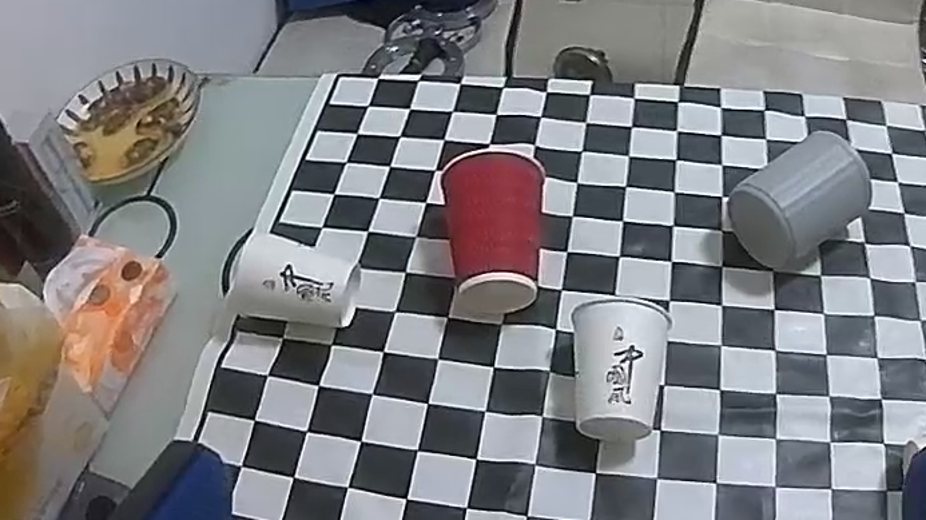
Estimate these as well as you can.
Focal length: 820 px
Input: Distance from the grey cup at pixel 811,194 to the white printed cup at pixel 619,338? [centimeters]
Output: Approx. 20.8 centimeters
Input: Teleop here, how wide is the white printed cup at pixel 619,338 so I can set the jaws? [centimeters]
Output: Approx. 6.5 centimeters
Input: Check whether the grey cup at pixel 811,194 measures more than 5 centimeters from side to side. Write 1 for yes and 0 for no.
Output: 1
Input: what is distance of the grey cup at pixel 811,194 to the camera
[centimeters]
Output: Approx. 65.8 centimeters
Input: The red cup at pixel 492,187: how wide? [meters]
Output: Approx. 0.075 meters
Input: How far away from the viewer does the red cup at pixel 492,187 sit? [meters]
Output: Approx. 0.664 meters
